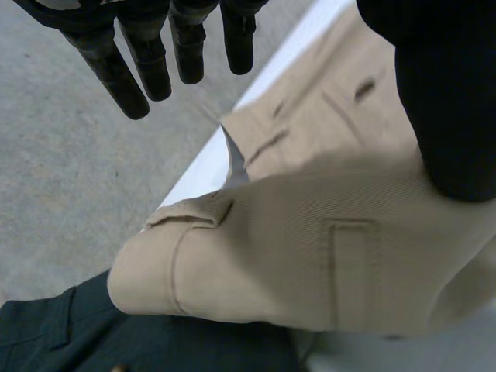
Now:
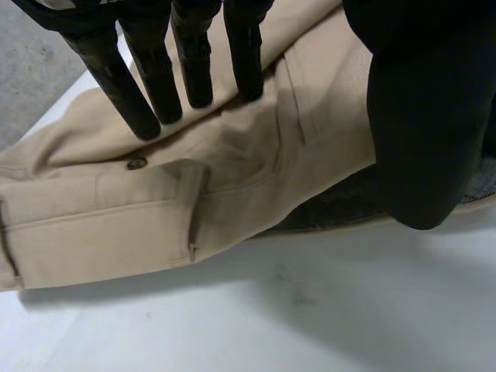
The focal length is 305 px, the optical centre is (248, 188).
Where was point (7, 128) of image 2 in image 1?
[219, 90]
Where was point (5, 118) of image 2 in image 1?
[218, 82]
